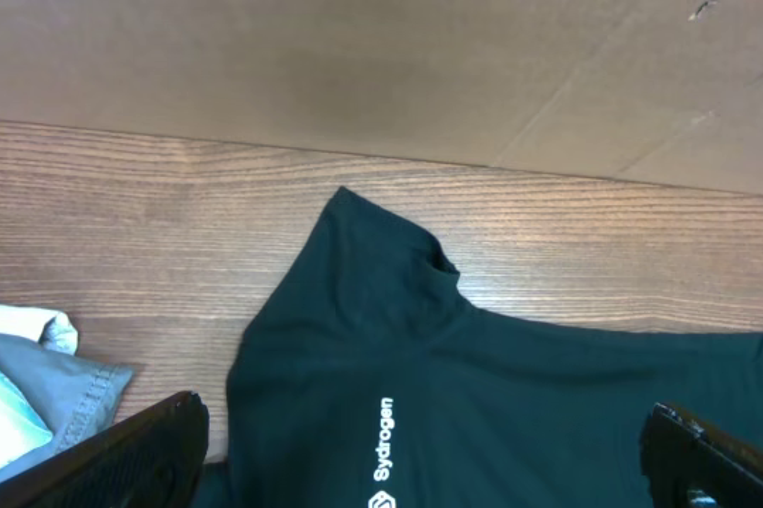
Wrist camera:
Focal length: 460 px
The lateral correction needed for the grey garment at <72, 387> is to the left.
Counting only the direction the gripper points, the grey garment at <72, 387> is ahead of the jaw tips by 16.3 centimeters.
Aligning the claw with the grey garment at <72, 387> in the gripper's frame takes 23.8 centimeters to the left and 14.0 centimeters down.
